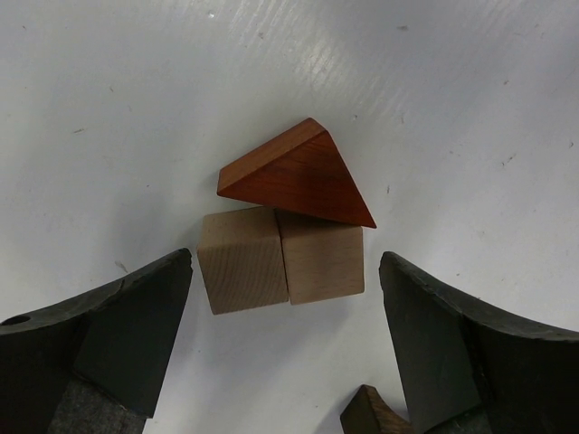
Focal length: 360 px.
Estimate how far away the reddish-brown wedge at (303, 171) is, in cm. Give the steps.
Actual size ≈ 3.3 cm
Edges: (295, 211), (315, 120)
Apparent size = √((315 - 295)² + (211 - 120)²) = 93 px
Distance from the camera = focal length · actual size / apparent size = 360 · 3.3 / 93 = 12.8 cm
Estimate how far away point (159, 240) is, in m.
0.150
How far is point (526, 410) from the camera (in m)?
0.059
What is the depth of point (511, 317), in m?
0.080
